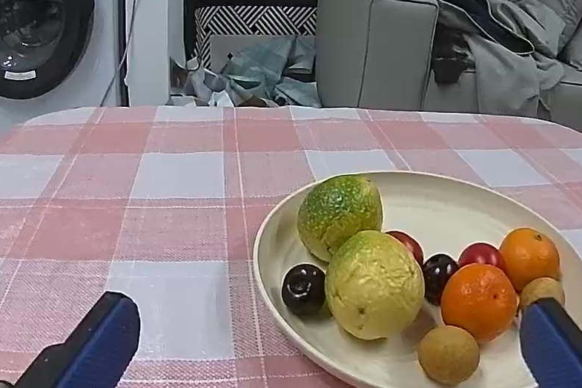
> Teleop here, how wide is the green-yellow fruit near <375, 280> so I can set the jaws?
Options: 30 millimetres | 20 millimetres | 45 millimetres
45 millimetres
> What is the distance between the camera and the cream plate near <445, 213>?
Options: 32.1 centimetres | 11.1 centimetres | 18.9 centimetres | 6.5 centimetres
32.1 centimetres
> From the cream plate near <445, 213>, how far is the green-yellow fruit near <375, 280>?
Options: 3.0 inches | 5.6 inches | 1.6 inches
5.6 inches
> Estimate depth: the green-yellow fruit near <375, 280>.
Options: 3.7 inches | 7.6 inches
7.6 inches
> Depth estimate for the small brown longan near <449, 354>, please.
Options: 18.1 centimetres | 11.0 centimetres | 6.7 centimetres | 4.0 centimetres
18.1 centimetres
